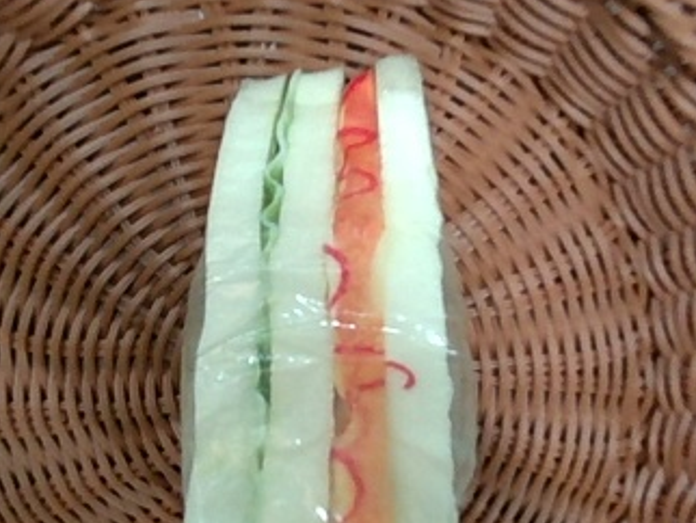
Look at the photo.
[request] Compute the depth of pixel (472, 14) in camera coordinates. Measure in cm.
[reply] 22 cm.
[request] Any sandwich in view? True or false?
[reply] True.
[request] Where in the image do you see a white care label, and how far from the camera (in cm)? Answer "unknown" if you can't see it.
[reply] unknown
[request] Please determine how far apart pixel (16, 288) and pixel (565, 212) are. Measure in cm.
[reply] 16 cm.
